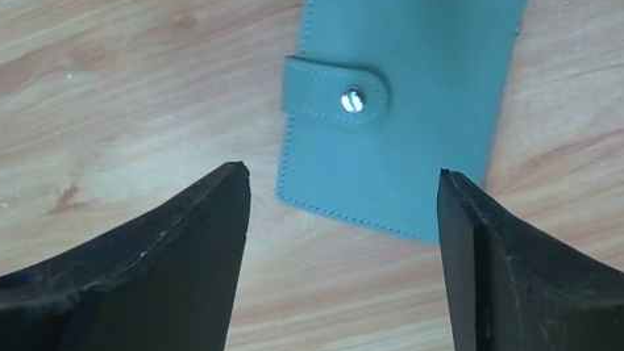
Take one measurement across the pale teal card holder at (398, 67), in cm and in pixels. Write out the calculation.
True size ≈ 8.1 cm
Edges: (284, 67), (497, 117)
Apparent size = √((497 - 284)² + (117 - 67)²) = 219 px
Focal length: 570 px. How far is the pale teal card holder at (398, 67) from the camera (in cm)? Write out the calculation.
Depth = focal length · true size / apparent size = 570 · 8.1 / 219 = 21.1 cm
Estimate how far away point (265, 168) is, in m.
0.24
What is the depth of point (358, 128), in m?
0.21
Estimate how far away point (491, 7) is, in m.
0.19
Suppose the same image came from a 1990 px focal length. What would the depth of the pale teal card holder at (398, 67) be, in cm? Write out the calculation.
Depth = focal length · true size / apparent size = 1990 · 8.1 / 219 = 73.6 cm
